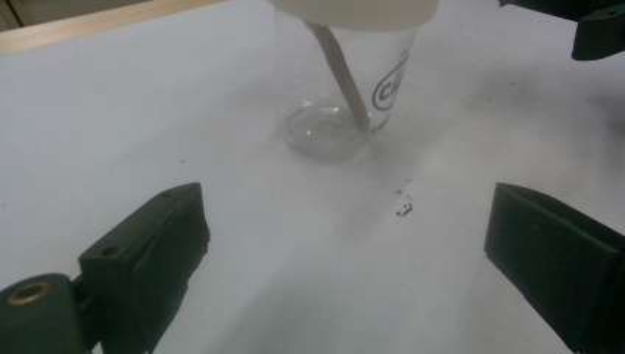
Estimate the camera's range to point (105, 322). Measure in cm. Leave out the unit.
6.0
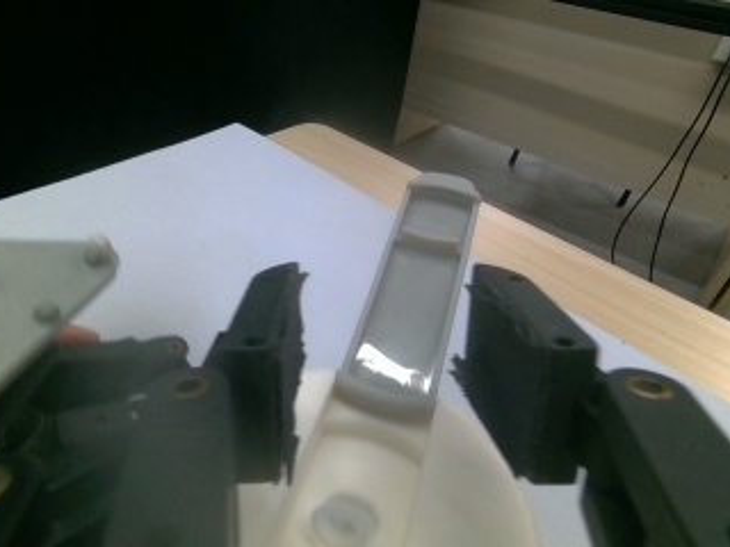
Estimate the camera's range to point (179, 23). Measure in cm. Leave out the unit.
68.7
